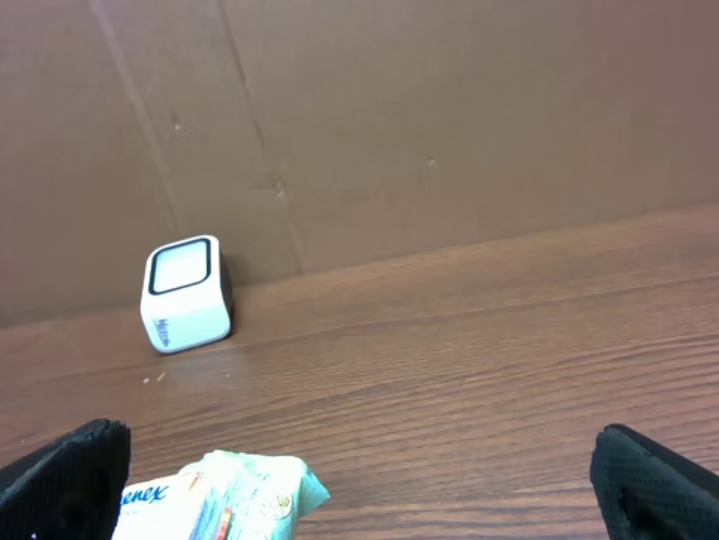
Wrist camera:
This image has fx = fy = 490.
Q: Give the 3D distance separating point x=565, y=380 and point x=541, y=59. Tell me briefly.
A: roughly 35.0 cm
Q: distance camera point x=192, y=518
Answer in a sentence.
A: It's roughly 16.0 cm from the lens.
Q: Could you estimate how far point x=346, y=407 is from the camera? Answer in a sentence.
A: That's 39.5 cm.
